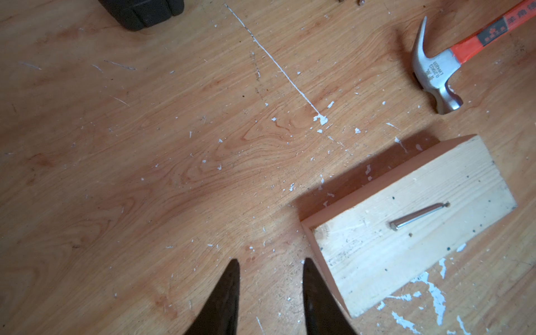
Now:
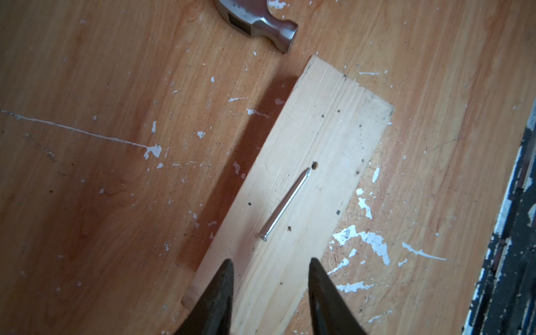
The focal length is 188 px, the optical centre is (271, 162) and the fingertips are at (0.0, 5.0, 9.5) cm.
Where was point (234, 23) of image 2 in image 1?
[417, 80]
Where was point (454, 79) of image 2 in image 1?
out of view
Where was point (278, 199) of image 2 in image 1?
[413, 209]
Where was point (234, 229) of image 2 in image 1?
[375, 207]
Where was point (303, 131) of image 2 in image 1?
[451, 177]
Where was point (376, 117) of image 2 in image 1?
[502, 203]
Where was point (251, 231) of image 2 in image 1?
[385, 217]
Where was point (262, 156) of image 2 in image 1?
[417, 173]
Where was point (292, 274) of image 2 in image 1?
[397, 268]
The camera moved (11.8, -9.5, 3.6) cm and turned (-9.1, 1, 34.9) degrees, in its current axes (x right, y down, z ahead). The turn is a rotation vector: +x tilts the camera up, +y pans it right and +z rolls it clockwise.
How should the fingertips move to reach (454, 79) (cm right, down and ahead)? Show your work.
Match in image 1: out of view, so can't triangulate
Depth by eye ≈ 19.7 cm
Right of the camera ≈ 19.2 cm
Down from the camera ≈ -8.1 cm
Offset = (right, down, depth) - fingertips = (19.2, -8.1, 19.7) - (0.0, 5.0, 9.5) = (19.2, -13.1, 10.2) cm
Between the fingers? no
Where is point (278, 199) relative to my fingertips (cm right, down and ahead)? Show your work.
Match in image 1: (413, 209)
Lens distortion: small
Corrected for the turn = (413, 209) rotated by (9.1, -1, -34.9) degrees = (402, 92)
Parallax in x = 402 - 278 = 124 px
Pixels from centre = 402 - 271 = 131 px
Depth = (focal length · move right - pixels from centre · move ahead) / parallax = (188 · 11.8 - 131 · 3.6) / 124 = (2218.4 - 471.6) / 124 = 1746.8 / 124 = 14.1 cm
Right of the camera ≈ 0.5 cm
Down from the camera ≈ 2.6 cm
Offset = (right, down, depth) - fingertips = (0.5, 2.6, 14.1) - (0.0, 5.0, 9.5) = (0.5, -2.4, 4.6) cm
Between the fingers? no
